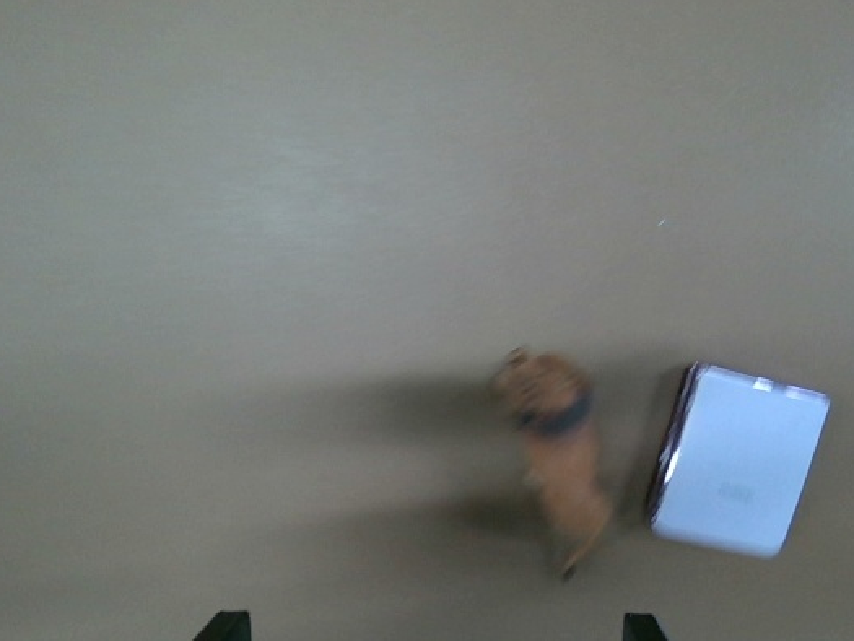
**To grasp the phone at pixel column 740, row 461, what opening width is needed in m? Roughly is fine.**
0.07 meters

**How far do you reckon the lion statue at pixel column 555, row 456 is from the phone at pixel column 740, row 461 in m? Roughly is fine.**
0.10 meters

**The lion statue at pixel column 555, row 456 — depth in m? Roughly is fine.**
0.28 meters

